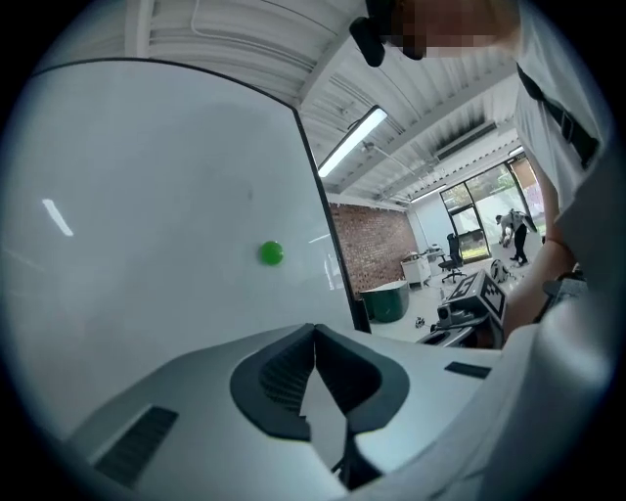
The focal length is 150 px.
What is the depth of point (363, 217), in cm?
350.8
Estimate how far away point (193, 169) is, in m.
0.156
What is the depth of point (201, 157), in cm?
16.8
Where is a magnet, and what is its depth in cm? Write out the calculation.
Position in the image: (271, 253)
Edge pixels: (258, 253), (283, 253)
Size in pixels = 283 - 258 = 25 px
True size: about 3.6 cm
Depth = focal length * true size / size in pixels = 150 * 3.6 / 25 = 21.6 cm
